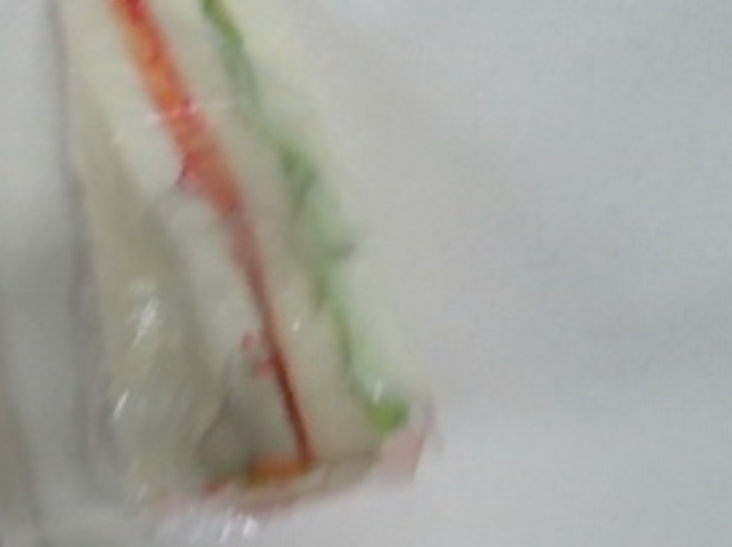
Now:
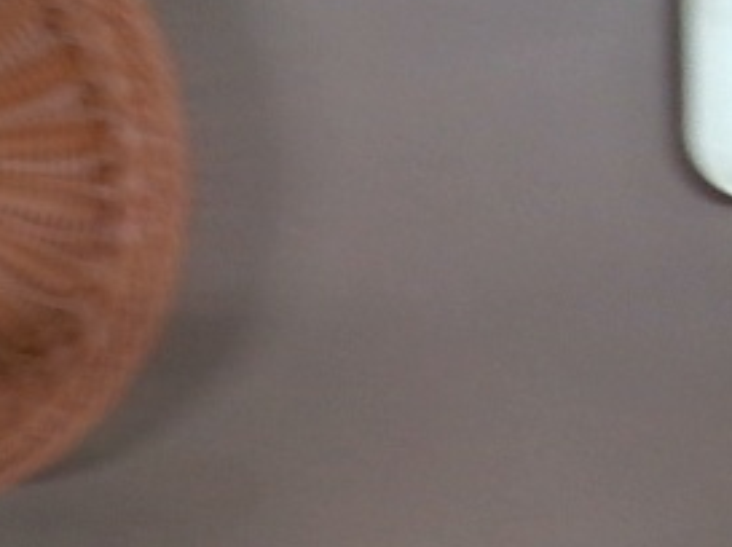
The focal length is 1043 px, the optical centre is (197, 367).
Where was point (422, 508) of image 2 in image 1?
out of view
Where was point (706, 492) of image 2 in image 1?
out of view
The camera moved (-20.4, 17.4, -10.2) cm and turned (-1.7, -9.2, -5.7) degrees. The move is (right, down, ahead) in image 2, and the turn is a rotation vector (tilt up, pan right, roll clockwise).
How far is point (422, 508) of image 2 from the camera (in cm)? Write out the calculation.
Same point in image 1: out of view, so can't triangulate
Depth by eye ≈ 48.5 cm
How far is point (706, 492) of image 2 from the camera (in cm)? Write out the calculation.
Same point in image 1: out of view, so can't triangulate
Depth by eye ≈ 46.6 cm
